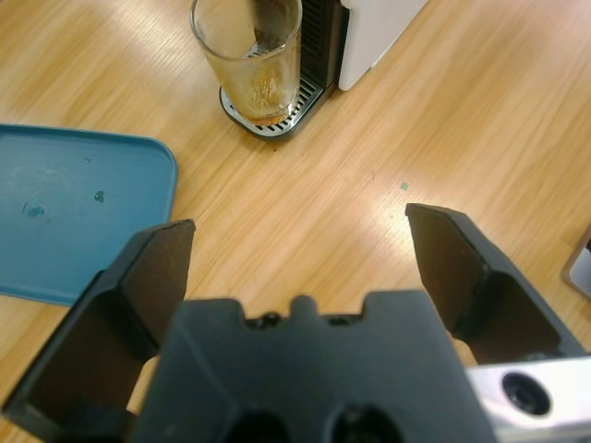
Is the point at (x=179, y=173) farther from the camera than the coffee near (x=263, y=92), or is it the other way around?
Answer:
The point at (x=179, y=173).
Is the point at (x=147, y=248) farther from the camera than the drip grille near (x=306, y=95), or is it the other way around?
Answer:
The drip grille near (x=306, y=95).
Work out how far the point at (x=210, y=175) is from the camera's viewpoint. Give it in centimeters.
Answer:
Roughly 27.7 cm.
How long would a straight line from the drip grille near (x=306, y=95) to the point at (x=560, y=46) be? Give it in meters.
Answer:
Roughly 0.292 m.
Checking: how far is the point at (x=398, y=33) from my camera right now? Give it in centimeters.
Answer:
Roughly 28.2 cm.
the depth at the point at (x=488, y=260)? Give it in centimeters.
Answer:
Roughly 7.6 cm.
